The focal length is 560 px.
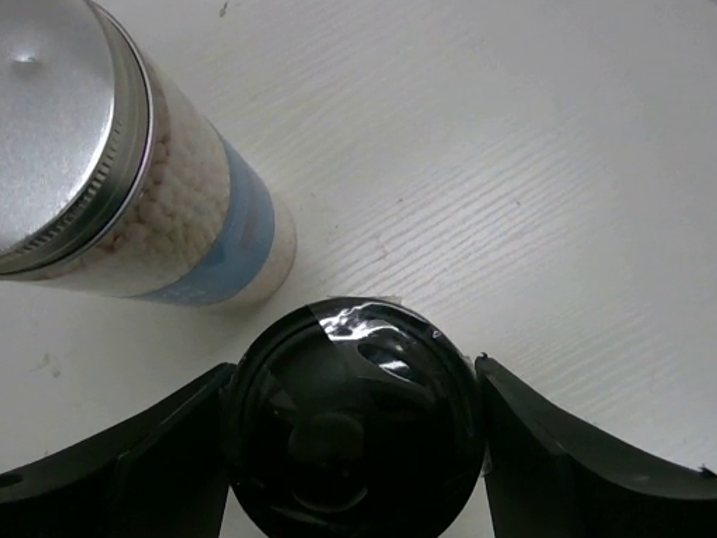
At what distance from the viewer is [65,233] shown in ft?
0.32

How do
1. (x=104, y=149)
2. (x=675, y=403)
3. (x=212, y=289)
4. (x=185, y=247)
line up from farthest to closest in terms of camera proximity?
(x=675, y=403) → (x=212, y=289) → (x=185, y=247) → (x=104, y=149)

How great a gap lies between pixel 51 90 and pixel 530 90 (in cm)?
20.0

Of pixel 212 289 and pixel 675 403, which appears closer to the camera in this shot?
pixel 212 289

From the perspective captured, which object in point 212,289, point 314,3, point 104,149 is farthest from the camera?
point 314,3

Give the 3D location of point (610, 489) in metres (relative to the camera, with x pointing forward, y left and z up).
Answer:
(0.061, -0.029, -0.025)

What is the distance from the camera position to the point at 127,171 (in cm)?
10.2

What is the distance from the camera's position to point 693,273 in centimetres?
22.7

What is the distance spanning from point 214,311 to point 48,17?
0.15 meters

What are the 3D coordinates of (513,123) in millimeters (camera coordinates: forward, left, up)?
(243, -67, 63)

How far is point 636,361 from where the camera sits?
0.736 feet

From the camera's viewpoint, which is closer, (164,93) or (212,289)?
(164,93)

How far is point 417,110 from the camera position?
247mm

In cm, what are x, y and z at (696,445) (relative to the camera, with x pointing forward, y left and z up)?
(21.8, -13.9, -7.3)

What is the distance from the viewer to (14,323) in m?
0.25

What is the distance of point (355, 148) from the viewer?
247mm

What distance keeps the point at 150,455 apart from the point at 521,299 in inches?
6.99

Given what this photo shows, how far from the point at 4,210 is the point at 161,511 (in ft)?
0.19

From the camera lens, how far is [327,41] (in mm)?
255

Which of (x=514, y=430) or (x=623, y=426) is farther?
(x=623, y=426)

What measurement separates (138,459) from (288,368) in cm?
3.6

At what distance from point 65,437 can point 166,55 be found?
0.18 m

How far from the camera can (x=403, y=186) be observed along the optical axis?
243 mm
